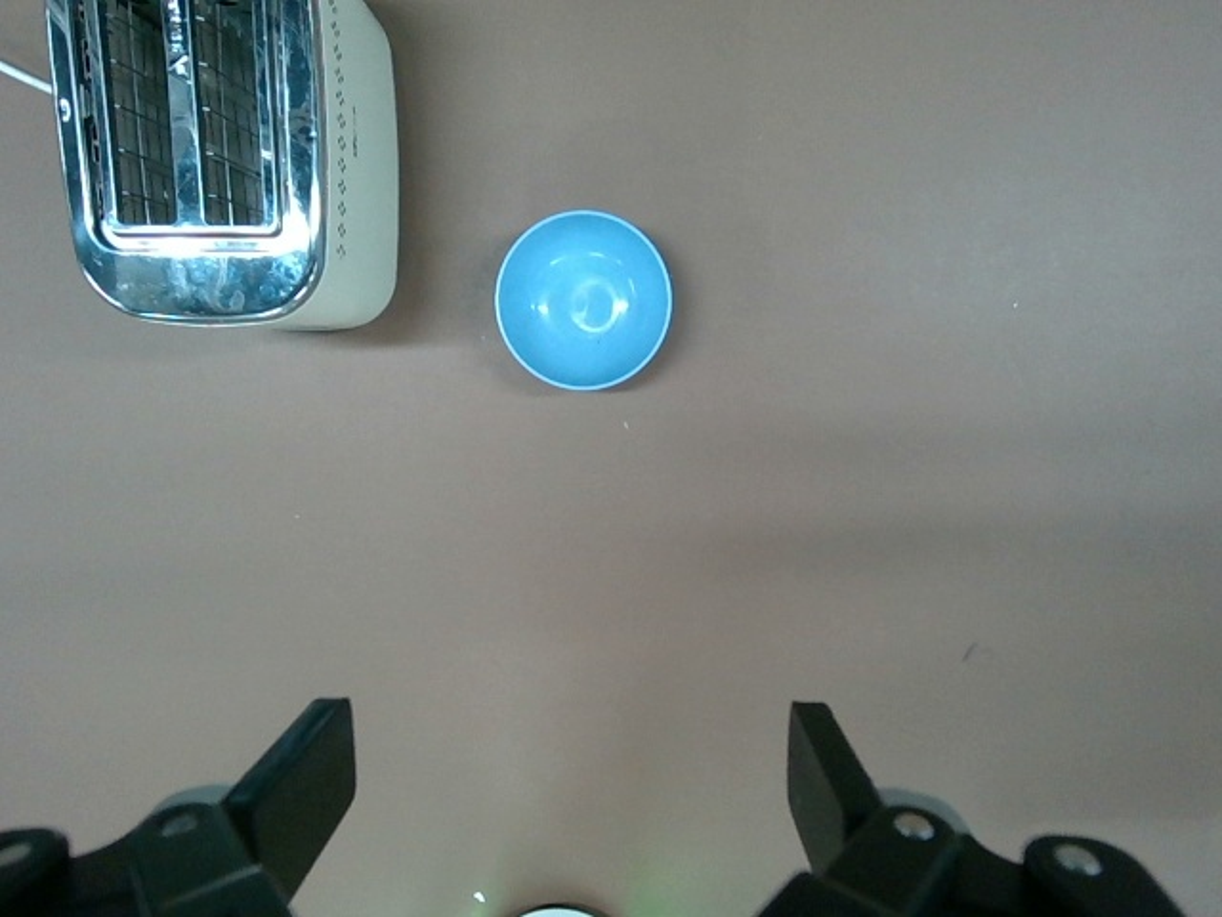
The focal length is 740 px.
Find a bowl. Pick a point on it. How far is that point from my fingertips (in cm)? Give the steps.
Where the fingertips would meet: at (570, 746), depth ≈ 16.4 cm
Bowl: at (583, 285), depth ≈ 60.0 cm
Forward = object depth − fingertip depth = 60.0 − 16.4 = 43.6 cm
Right of the fingertips ≈ -1.7 cm
Down from the fingertips ≈ -20.9 cm
Distance = √(forward² + right² + down²) = √(43.6² + (-1.7)² + (-20.9)²) = 48.4 cm
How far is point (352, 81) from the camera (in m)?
0.477
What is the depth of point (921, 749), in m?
0.677
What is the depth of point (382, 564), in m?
0.648
